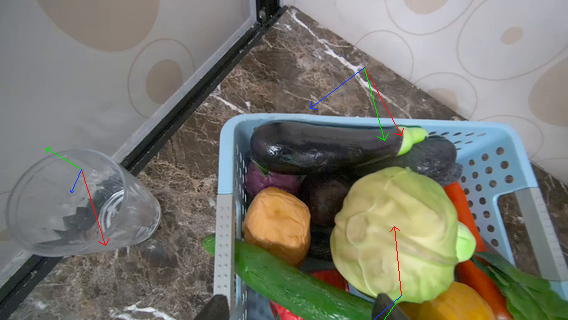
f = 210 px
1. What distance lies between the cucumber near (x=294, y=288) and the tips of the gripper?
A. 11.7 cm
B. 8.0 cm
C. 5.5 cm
C. 5.5 cm
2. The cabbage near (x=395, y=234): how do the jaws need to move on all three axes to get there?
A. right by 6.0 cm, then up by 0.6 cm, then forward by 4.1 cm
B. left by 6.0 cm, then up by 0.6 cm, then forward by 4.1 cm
A. right by 6.0 cm, then up by 0.6 cm, then forward by 4.1 cm
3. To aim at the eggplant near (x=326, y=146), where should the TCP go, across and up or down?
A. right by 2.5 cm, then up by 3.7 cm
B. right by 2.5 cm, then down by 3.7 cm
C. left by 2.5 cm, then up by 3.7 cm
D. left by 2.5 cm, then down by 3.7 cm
A. right by 2.5 cm, then up by 3.7 cm
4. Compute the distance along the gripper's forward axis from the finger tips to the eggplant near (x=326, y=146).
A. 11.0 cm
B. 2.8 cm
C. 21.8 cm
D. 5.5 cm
A. 11.0 cm
